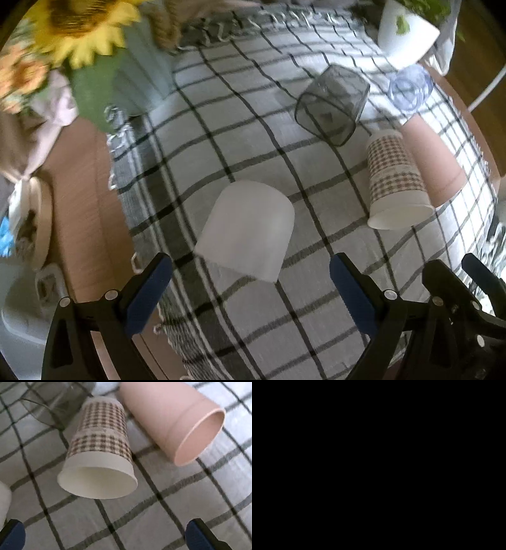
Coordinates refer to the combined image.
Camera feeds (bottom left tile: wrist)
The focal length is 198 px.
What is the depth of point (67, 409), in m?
0.27
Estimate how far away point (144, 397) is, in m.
0.18
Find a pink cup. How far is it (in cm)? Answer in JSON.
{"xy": [172, 416], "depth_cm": 16.0}
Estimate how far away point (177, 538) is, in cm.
17.9
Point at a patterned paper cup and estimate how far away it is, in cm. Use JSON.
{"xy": [98, 452], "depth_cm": 16.0}
